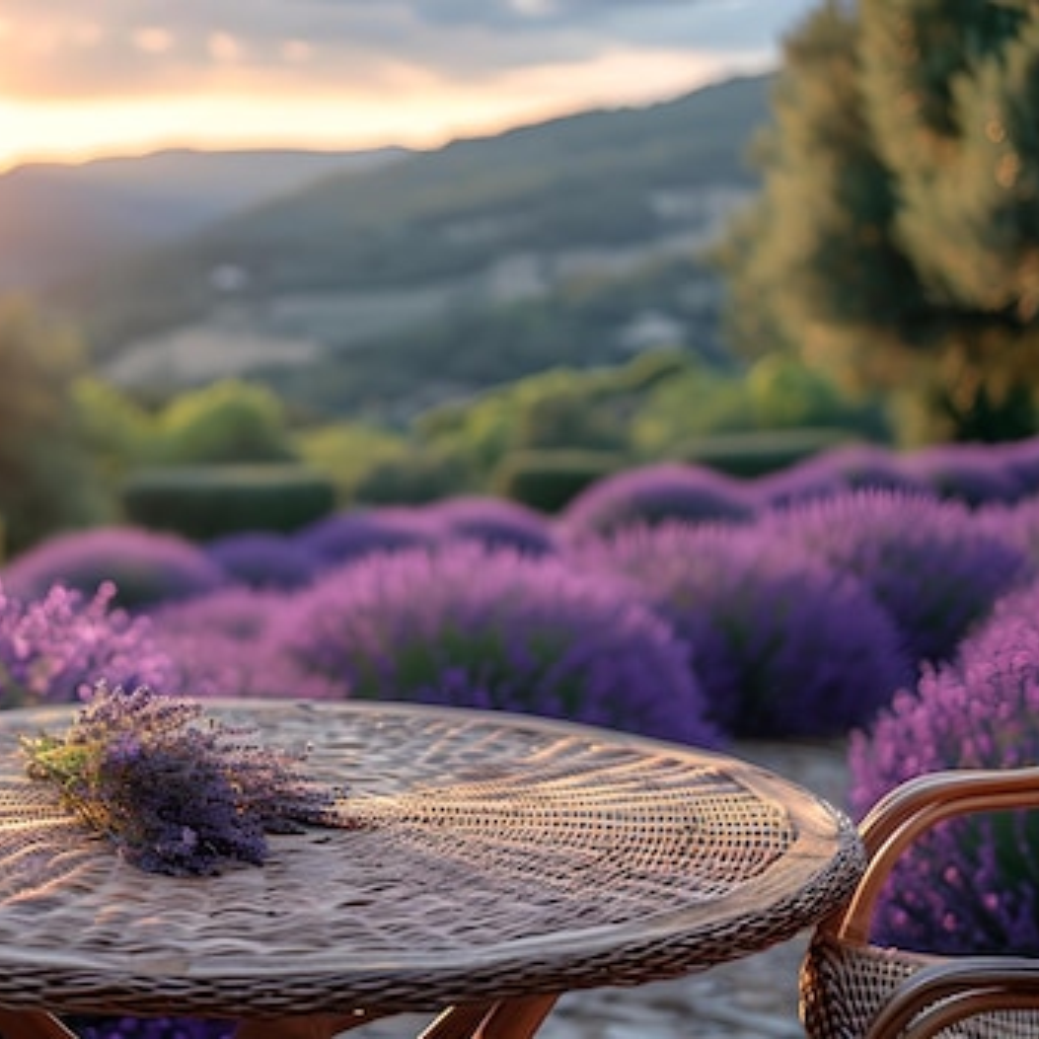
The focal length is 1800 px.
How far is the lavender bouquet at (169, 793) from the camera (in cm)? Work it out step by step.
Opposite edges: (75, 715), (356, 827)
Real size ≈ 36.4 cm
Size in pixels = √((356 - 75)² + (827 - 715)²) = 302 px
Depth = focal length × real size / size in pixels = 1800 × 36.4 / 302 = 217.0 cm
